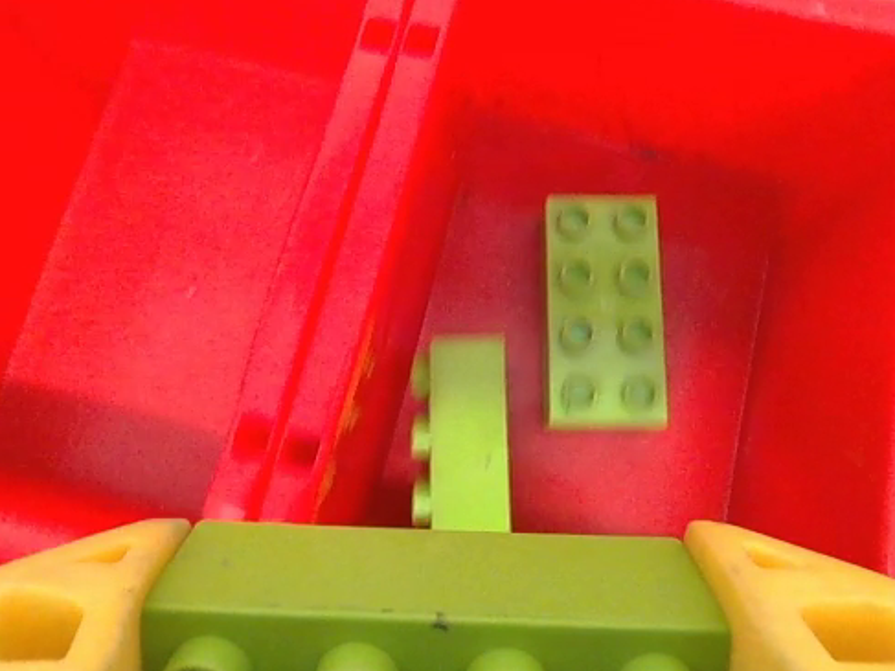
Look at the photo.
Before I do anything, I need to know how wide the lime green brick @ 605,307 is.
Approximately 3.1 centimeters.

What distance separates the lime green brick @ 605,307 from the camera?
Approximately 19.6 centimeters.

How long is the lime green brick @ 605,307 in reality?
Approximately 6.4 centimeters.

